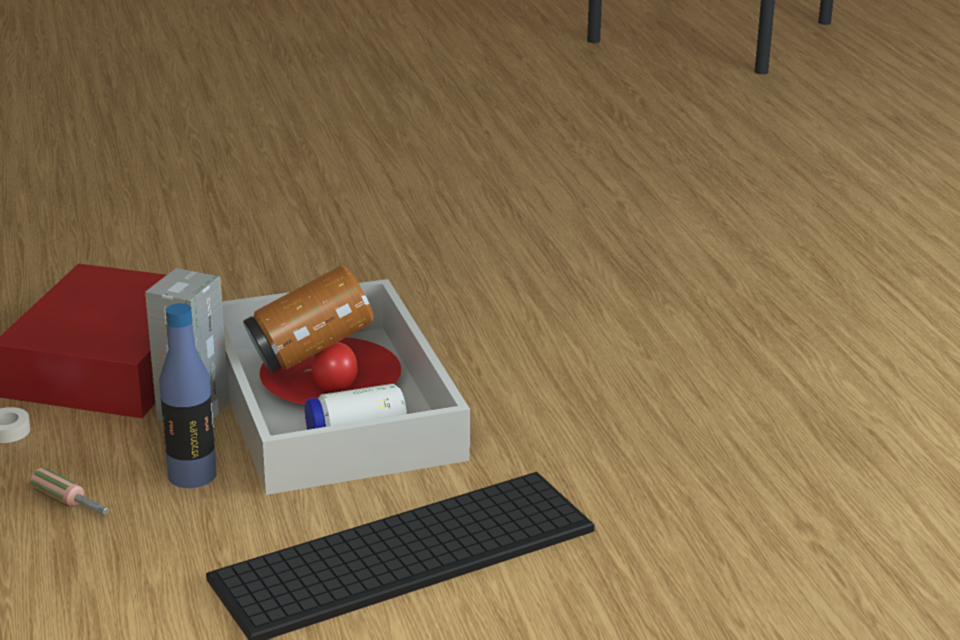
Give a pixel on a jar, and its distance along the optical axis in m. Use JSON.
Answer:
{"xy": [309, 319], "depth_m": 2.176}

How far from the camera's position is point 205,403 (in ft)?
6.636

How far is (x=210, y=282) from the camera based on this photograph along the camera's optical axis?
213.7cm

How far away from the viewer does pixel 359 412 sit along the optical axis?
2119 mm

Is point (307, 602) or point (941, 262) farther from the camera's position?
point (941, 262)

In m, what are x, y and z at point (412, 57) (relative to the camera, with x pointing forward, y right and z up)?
(3.493, -0.140, 0.543)

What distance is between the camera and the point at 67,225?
2739 mm

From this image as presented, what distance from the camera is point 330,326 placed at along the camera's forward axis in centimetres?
218.6

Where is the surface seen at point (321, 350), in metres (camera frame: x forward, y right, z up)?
(2.216, -0.208, -0.040)

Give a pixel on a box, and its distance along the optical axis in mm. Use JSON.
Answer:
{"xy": [84, 344], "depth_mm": 2213}

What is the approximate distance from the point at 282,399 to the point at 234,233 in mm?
547

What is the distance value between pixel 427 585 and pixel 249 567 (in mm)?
201

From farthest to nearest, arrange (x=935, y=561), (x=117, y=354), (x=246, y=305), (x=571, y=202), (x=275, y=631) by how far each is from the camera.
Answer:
(x=571, y=202)
(x=246, y=305)
(x=117, y=354)
(x=935, y=561)
(x=275, y=631)

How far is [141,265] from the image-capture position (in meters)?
2.610

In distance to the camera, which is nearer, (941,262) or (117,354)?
(117,354)

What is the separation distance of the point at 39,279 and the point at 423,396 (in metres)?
0.688

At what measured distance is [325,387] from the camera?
2237 millimetres

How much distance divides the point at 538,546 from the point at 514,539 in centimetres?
3.0

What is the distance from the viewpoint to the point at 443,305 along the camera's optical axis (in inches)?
98.44
